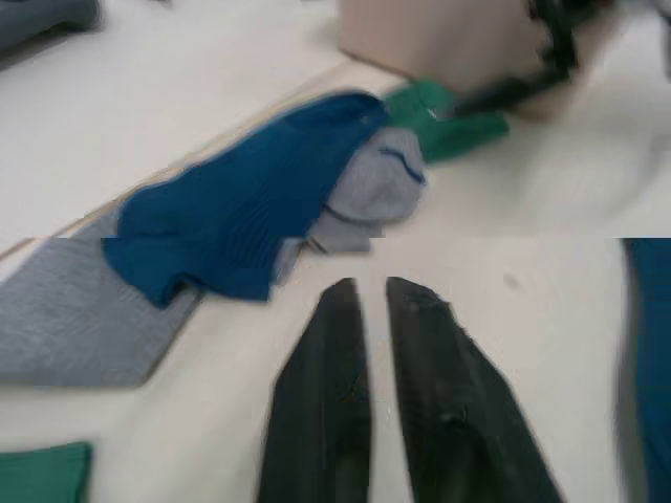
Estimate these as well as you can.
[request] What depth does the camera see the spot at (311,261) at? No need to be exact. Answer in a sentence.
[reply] It's roughly 22 centimeters from the lens.
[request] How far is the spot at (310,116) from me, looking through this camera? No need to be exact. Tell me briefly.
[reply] Around 28 centimeters.
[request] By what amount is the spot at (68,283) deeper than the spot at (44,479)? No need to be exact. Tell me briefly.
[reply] By about 4 centimeters.
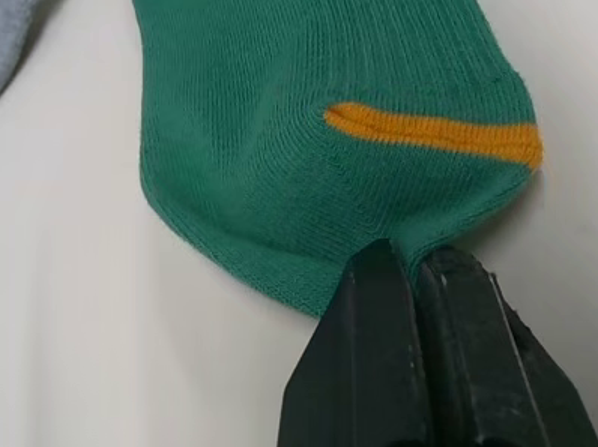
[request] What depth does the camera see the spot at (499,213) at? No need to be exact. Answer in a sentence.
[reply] It's roughly 9 centimeters from the lens.
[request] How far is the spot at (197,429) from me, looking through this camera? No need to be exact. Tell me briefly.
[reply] Around 11 centimeters.
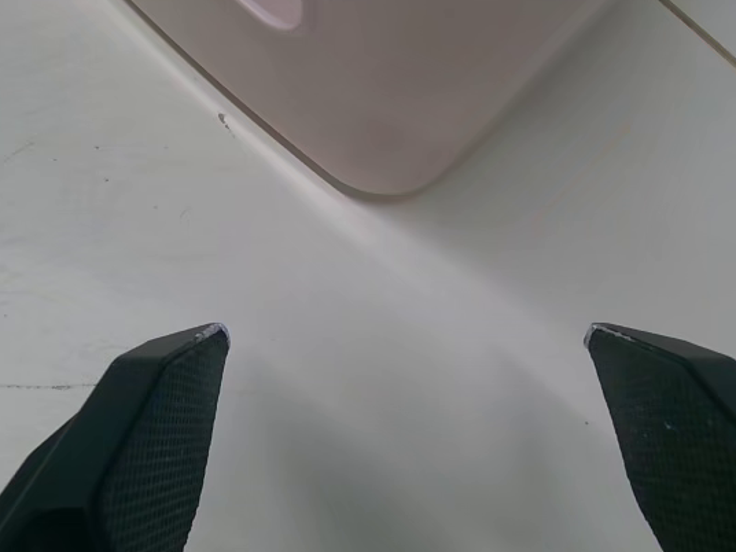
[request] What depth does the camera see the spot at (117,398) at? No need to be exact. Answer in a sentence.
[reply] It's roughly 7 centimeters from the lens.
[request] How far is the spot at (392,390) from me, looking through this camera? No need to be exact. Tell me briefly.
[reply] Around 15 centimeters.
